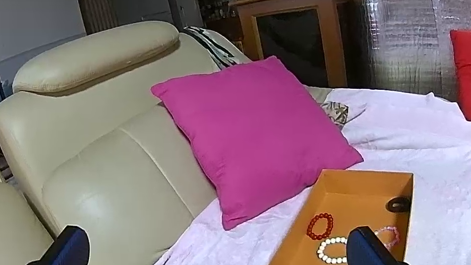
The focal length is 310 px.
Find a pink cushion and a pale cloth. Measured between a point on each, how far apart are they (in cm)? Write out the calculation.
Pink cushion: at (261, 137), depth: about 65.0 cm
Pale cloth: at (464, 242), depth: about 37.4 cm
Difference in the image plane: about 38.2 cm
Depth difference = 65.0 - 37.4 = 27.6 cm
Straight-line distance = sqrt(difference in the image plane^2 + depth difference^2) = sqrt(38.2^2 + 27.6^2) = 47.1 cm
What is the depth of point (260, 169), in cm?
62.1
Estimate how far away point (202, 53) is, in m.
1.021
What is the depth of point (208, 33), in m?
1.109
